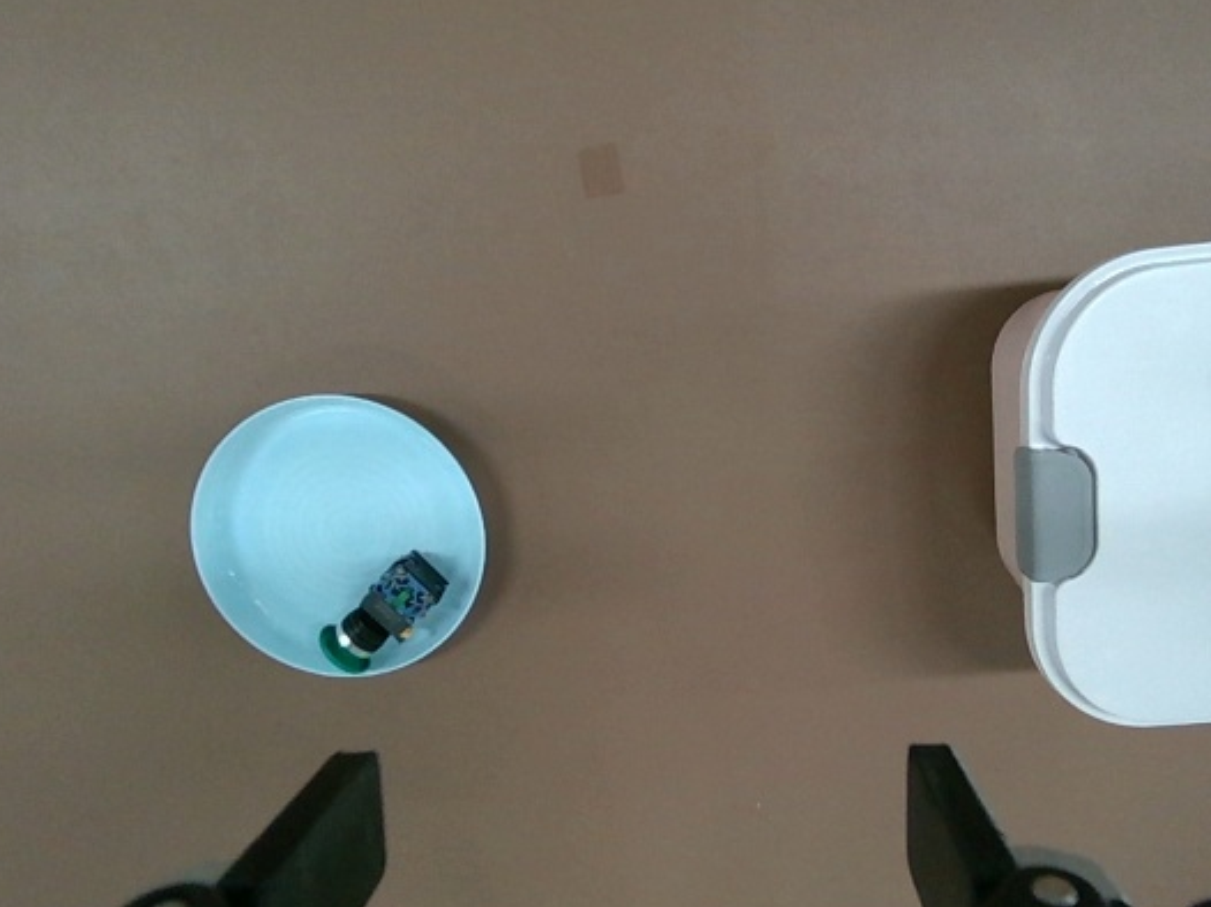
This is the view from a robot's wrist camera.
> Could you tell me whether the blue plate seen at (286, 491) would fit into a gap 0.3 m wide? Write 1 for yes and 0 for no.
1
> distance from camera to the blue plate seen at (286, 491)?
Maybe 57.3 cm.
